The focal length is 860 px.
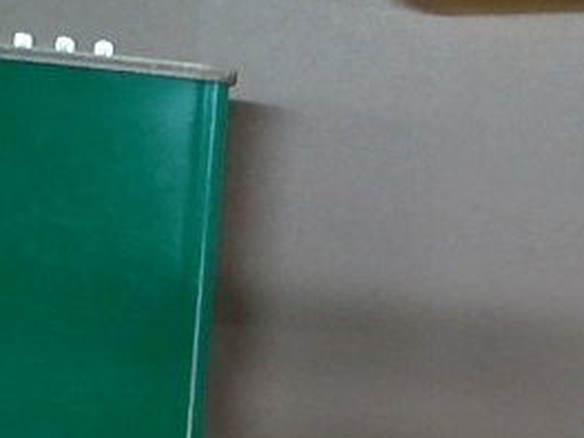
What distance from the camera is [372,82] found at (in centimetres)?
35.9

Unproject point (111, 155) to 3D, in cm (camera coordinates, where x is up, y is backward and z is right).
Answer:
(2.1, -30.5, -6.2)

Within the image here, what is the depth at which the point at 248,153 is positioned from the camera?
1.209 feet

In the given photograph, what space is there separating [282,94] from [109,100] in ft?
0.281

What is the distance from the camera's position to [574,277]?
35.5 centimetres

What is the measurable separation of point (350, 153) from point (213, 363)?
11.0 centimetres

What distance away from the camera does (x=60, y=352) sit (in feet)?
1.032

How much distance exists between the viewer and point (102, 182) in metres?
0.306

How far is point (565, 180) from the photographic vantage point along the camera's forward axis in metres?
0.351

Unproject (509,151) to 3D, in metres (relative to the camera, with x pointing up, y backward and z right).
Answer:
(0.028, -0.353, 0.091)

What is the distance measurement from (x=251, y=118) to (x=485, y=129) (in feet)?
0.321

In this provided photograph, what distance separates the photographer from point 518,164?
0.354 metres

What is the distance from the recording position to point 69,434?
0.317 meters

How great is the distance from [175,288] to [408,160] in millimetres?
115

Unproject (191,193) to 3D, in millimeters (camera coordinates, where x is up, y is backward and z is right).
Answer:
(8, -305, -35)

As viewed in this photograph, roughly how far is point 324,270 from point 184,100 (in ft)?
0.346

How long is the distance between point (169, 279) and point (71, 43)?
119 mm

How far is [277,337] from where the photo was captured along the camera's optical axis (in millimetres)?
375
